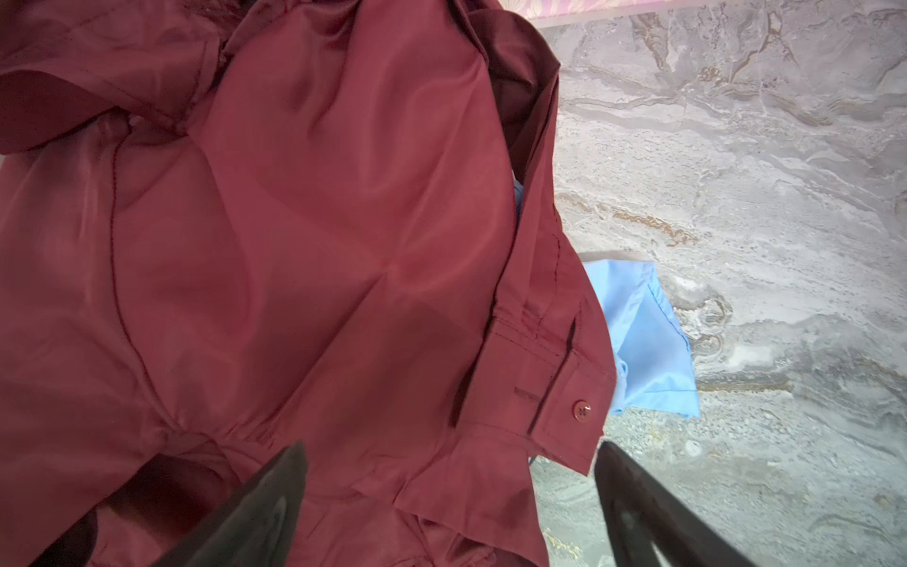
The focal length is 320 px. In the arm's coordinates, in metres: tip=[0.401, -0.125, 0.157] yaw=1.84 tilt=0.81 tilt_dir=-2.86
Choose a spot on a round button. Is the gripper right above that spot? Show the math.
Round button: at (581, 408)
Spot straight below the gripper: (449, 435)
Error right in the image ≈ 0.081 m
Error up in the image ≈ 0.011 m
Image right, in the arm's axes = (cos(yaw), sin(yaw)) = (cos(1.84), sin(1.84)) = (-0.266, 0.964)
Image up, in the arm's axes = (-sin(yaw), cos(yaw)) = (-0.964, -0.266)
Move = error right × image right + error up × image up = 0.081 × (-0.266, 0.964) + 0.011 × (-0.964, -0.266) = (-0.032, 0.075) m
New position = tip + move = (0.401, -0.125) + (-0.032, 0.075) = (0.369, -0.050) m
Length of the move = √((-0.032)² + 0.075²) = 0.082 m
Lined up (within 0.02 m)? 0.082 ≥ 0.02, so no
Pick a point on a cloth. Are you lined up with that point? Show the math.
Cloth: at (650, 345)
Spot straight below the gripper: (449, 435)
Error right in the image ≈ 0.148 m
Error up in the image ≈ 0.051 m
Image right, in the arm's axes = (cos(yaw), sin(yaw)) = (cos(1.84), sin(1.84)) = (-0.266, 0.964)
Image up, in the arm's axes = (-sin(yaw), cos(yaw)) = (-0.964, -0.266)
Move = error right × image right + error up × image up = 0.148 × (-0.266, 0.964) + 0.051 × (-0.964, -0.266) = (-0.089, 0.129) m
New position = tip + move = (0.401, -0.125) + (-0.089, 0.129) = (0.312, 0.004) m
Length of the move = √((-0.089)² + 0.129²) = 0.157 m
Lined up (within 0.02 m)? 0.157 ≥ 0.02, so no
